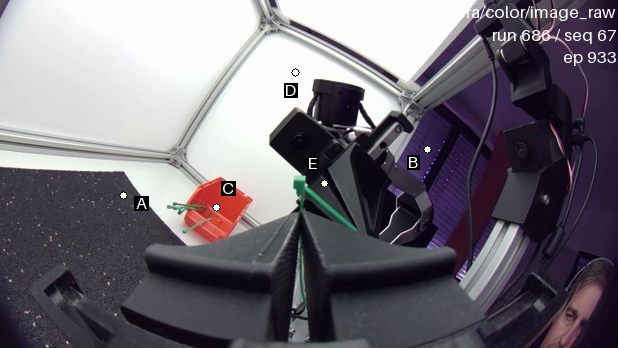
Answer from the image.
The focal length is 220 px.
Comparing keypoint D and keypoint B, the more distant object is keypoint B.
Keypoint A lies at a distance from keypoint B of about 293.0 centimeters.
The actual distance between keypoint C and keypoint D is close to 61.1 centimeters.
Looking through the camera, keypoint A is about 41.6 centimeters away.
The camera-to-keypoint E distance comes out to 17.0 centimeters.
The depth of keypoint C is 72.9 centimeters.
